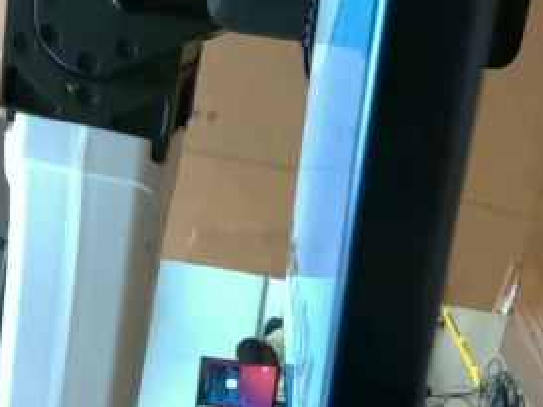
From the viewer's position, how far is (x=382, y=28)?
5.2cm

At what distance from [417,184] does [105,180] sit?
0.203 metres

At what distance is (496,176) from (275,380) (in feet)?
7.441

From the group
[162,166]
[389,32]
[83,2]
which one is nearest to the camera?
[389,32]

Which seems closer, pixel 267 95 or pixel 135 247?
pixel 135 247

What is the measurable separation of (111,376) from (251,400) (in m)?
2.710

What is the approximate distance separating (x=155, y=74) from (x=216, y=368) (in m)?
2.819

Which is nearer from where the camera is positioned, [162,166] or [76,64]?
[76,64]

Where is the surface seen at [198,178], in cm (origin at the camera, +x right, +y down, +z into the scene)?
(-9.1, -3.0, 83.8)

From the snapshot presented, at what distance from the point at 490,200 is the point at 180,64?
68.4 centimetres

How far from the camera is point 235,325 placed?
12.085 feet

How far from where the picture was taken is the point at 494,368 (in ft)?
9.384

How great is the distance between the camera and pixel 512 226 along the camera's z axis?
83.9 cm

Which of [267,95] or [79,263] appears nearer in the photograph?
[79,263]

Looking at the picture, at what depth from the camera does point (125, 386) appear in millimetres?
273

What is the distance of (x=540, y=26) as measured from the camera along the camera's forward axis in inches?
30.59

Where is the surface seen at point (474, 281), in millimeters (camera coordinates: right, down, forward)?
(282, 107, 862)

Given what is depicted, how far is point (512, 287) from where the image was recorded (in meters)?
0.856

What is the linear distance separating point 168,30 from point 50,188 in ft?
0.242

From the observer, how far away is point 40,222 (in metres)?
0.247

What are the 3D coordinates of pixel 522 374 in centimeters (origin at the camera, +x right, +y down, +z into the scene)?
(32.5, 22.0, 79.0)

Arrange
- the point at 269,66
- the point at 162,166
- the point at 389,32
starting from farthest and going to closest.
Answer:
the point at 269,66 > the point at 162,166 > the point at 389,32

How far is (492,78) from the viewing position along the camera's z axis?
0.794m
